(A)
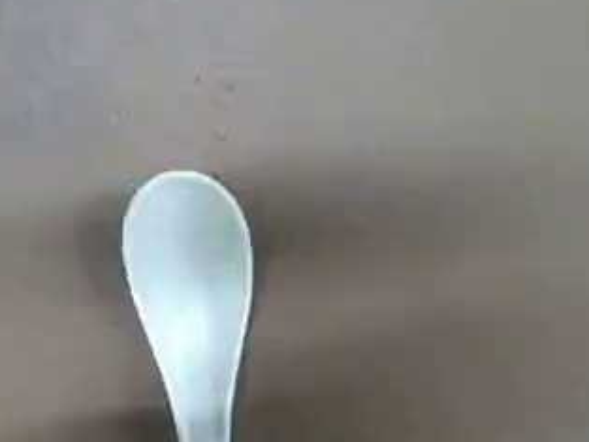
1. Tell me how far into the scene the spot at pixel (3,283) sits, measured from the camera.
211 mm
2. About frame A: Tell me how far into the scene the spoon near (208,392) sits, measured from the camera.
209 mm
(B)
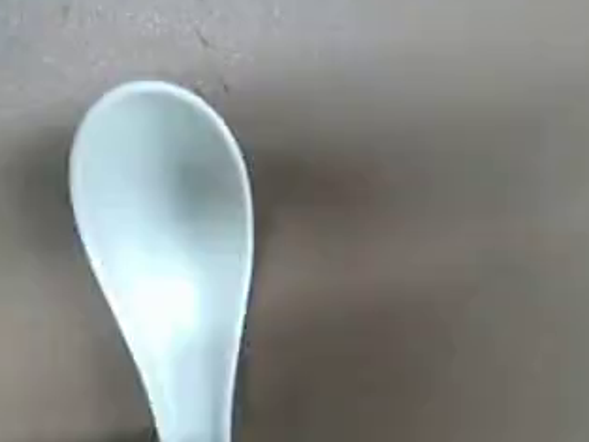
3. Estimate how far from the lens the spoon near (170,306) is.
149 mm
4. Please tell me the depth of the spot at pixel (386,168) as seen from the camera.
160 mm
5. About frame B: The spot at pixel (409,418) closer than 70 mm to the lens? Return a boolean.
false
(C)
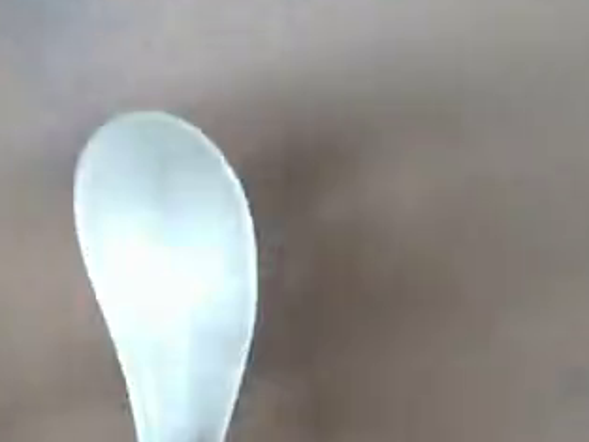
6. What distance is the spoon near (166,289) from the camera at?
139 mm
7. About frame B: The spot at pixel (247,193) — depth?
148 mm
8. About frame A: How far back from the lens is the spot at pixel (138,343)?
216 mm
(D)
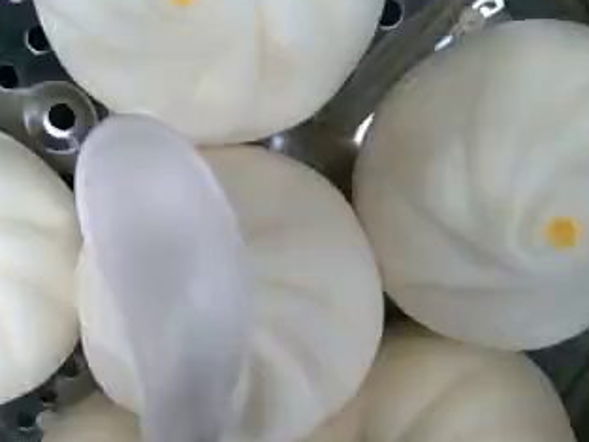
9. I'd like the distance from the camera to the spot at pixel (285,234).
165 mm
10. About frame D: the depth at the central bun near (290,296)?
164 mm
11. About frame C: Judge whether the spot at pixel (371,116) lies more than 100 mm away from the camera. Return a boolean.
true
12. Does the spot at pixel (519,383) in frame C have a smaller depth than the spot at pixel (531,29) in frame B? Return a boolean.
false
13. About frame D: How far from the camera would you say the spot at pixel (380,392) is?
187 mm
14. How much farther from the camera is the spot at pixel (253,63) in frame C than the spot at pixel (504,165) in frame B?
106 mm
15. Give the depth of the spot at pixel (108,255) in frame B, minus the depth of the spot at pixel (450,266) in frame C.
-145 mm
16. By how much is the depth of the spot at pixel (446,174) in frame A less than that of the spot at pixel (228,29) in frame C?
48 mm
